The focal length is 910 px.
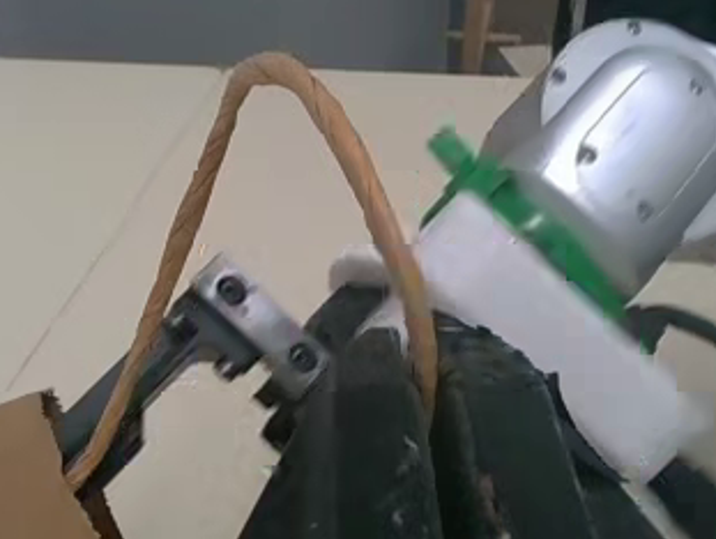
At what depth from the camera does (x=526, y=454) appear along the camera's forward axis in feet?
0.223

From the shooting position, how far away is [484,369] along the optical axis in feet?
0.258

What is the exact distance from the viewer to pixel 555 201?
0.194 meters

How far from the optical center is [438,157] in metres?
0.202

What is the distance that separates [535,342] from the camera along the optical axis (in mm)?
141

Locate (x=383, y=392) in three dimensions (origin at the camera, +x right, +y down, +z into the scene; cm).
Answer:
(0.2, 1.0, 7.4)

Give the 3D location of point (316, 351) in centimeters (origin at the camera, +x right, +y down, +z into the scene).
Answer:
(-0.8, 1.6, 17.9)

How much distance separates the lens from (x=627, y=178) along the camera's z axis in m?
0.197

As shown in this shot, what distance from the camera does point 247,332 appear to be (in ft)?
0.568

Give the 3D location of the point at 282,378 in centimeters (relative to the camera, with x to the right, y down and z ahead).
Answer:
(-1.5, 2.1, 17.7)

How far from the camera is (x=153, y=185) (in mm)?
542

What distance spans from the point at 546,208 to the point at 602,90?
1.27 inches

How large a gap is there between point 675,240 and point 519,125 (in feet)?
0.144

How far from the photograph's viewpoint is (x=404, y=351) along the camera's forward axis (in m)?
0.082
